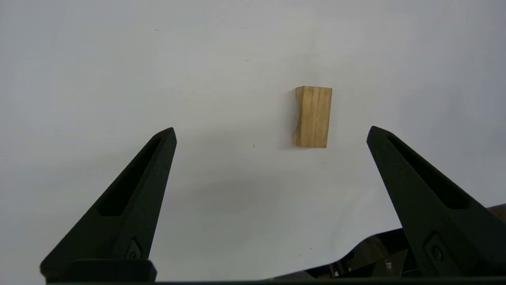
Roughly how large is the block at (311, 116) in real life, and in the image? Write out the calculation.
Actual size ≈ 5.8 cm
Opposite edges: (310, 147), (314, 86)
Size in pixels = √((314 - 310)² + (147 - 86)²) = 61 px
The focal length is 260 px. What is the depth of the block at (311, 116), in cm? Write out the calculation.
Distance = focal length × actual size / size in pixels = 260 × 5.8 / 61 = 24.7 cm
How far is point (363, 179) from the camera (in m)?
0.299
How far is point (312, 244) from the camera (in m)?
0.306
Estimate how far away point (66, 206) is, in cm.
26.4
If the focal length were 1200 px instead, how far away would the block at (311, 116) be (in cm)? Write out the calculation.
Distance = focal length × actual size / size in pixels = 1200 × 5.8 / 61 = 114.1 cm
